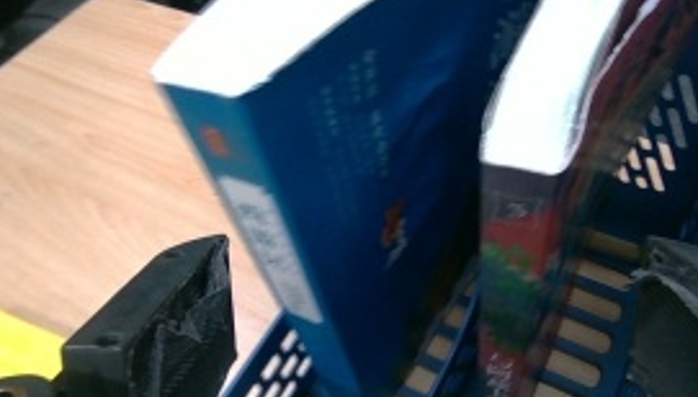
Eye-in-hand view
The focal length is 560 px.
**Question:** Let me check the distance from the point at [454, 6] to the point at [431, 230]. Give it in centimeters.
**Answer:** 12 centimeters

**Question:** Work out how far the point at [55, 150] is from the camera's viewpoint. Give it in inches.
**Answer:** 20 inches

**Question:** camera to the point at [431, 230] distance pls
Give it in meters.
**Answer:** 0.27 meters

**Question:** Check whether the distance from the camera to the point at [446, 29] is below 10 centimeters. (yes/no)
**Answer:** No

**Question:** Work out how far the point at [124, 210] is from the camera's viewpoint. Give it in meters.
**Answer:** 0.45 meters

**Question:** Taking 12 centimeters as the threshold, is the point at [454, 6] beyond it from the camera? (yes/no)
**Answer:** Yes

